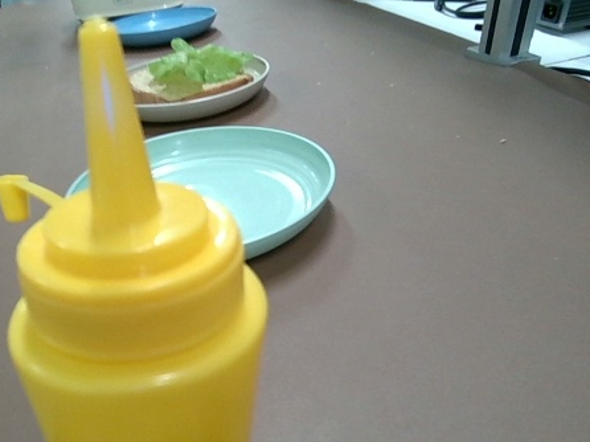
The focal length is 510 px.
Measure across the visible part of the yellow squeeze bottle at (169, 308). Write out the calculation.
Real size ≈ 4.1 cm
Endpoints: (15, 367), (254, 276)
Size in the image = sqrt((254 - 15)^2 + (367 - 276)^2) = 256 px
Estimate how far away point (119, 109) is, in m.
0.071
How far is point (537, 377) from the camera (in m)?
0.237
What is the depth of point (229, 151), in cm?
44.6
